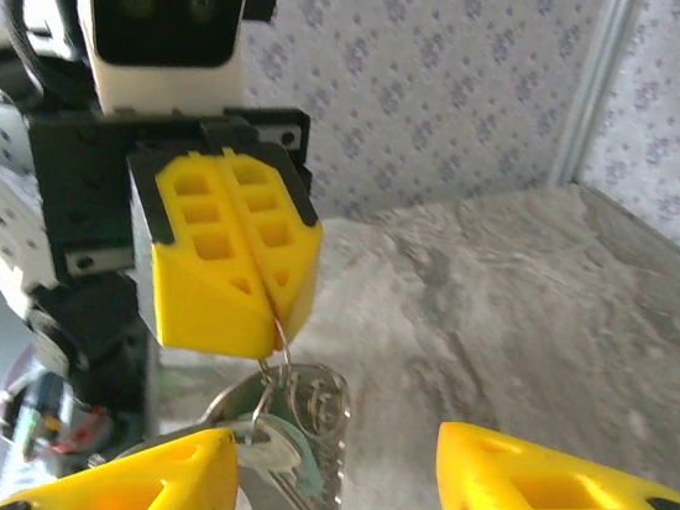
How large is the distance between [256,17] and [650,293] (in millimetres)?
637

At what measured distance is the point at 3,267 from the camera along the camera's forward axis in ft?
1.242

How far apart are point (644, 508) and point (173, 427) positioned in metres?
0.461

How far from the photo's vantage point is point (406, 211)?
2.543 ft

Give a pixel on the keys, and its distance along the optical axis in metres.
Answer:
[273,449], 0.132 metres

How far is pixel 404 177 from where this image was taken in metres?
0.821

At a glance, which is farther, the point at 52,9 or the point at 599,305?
the point at 599,305

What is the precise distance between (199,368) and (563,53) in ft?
2.355

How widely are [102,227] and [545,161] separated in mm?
869

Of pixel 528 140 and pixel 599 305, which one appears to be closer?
pixel 599 305

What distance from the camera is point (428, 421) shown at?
0.463 meters

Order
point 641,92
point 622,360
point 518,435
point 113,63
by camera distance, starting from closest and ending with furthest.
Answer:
point 113,63 → point 518,435 → point 622,360 → point 641,92

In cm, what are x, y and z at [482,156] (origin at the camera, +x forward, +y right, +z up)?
(84.1, 24.6, 17.0)

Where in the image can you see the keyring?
(277, 355)

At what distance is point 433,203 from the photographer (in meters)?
0.869

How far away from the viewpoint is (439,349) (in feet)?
1.768

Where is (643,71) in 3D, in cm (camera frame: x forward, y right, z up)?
(73.9, 46.0, 27.8)

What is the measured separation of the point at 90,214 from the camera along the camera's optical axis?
16.6cm

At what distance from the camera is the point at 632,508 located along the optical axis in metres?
0.061
